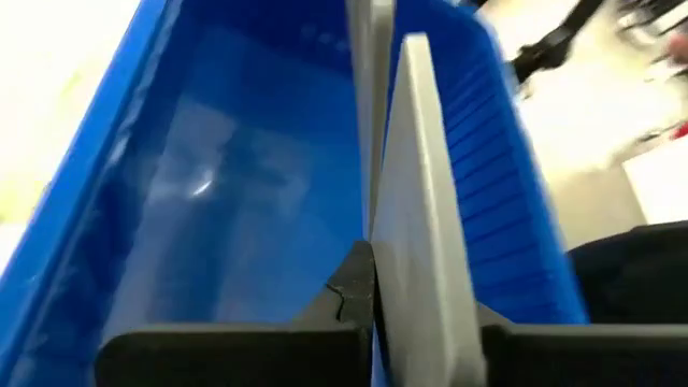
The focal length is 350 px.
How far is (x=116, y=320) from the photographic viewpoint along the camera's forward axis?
31.1cm

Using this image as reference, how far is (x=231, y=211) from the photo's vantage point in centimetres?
41.1

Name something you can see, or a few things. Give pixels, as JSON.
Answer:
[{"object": "panel", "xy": [414, 216]}]

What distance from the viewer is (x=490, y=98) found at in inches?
19.47

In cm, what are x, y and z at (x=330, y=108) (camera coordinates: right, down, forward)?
(-2.5, -14.1, 55.6)

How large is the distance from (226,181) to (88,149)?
226 millimetres

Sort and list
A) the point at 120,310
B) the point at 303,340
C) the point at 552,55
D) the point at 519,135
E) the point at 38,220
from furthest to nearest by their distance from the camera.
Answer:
the point at 552,55 → the point at 519,135 → the point at 120,310 → the point at 38,220 → the point at 303,340

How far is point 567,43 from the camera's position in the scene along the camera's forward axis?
83.1cm

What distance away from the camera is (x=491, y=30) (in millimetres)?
531

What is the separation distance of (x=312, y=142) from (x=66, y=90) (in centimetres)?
29.9

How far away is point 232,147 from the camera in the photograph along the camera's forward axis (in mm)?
445

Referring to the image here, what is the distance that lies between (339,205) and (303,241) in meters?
0.078

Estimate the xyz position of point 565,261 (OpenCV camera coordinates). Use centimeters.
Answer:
(23.2, 6.9, 36.5)

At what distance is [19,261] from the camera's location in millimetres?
163

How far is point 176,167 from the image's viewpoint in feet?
1.320

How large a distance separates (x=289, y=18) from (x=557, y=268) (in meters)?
0.484

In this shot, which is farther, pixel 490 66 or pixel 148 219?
pixel 490 66
